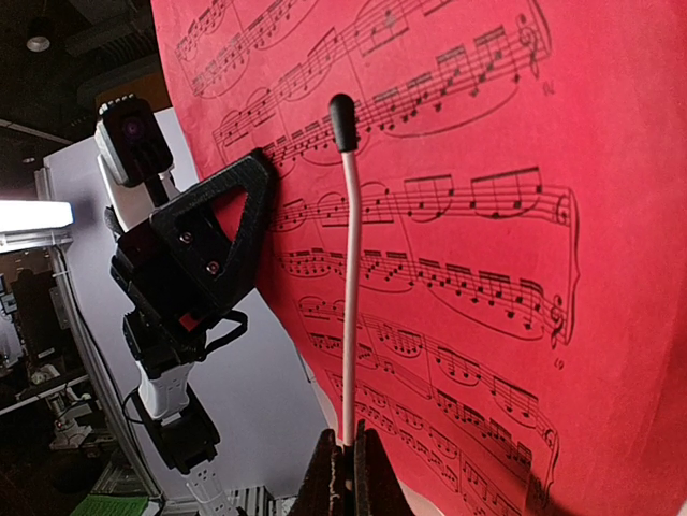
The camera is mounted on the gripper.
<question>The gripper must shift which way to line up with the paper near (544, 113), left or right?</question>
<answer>Right</answer>
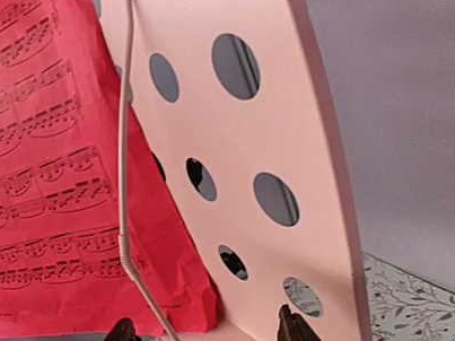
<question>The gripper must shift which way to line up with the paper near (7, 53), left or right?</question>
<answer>Left</answer>
